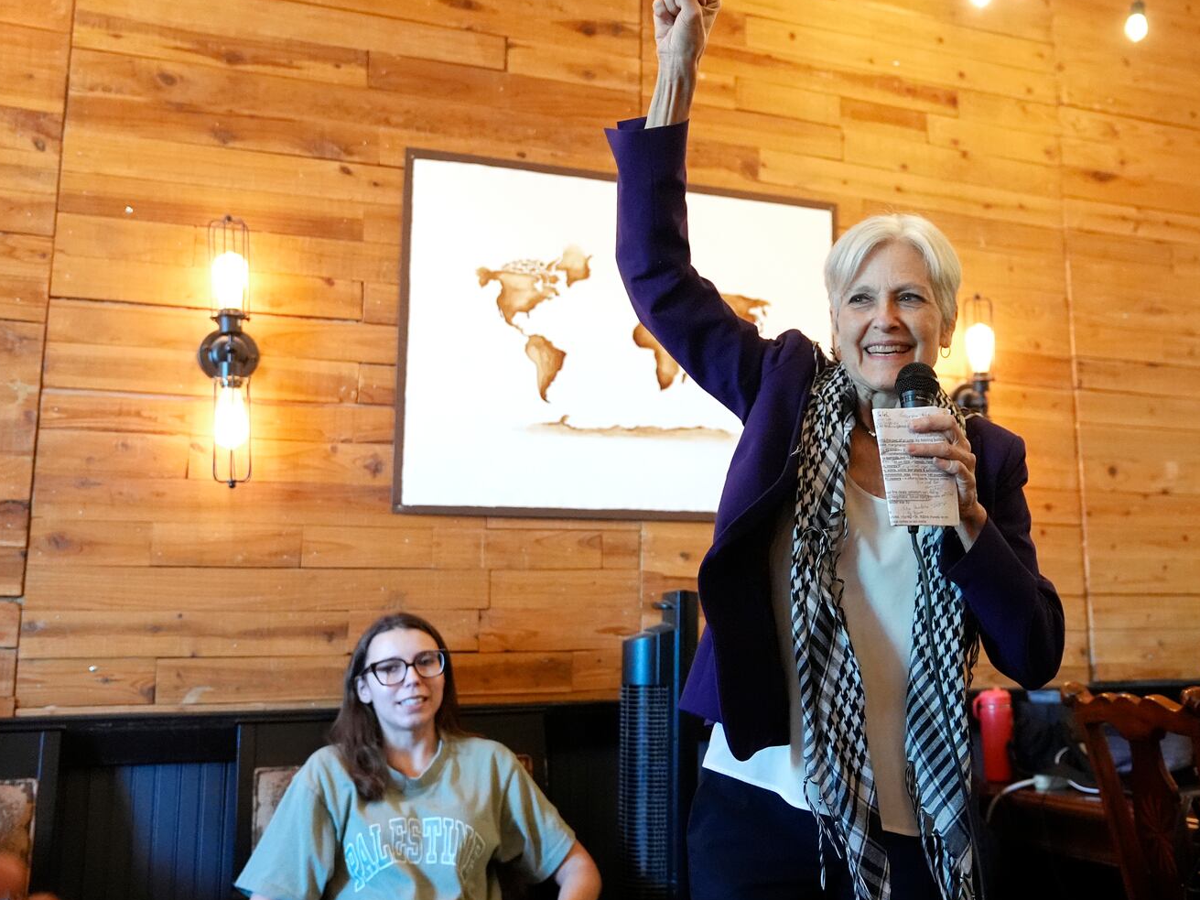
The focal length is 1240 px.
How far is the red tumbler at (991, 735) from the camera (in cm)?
313.7
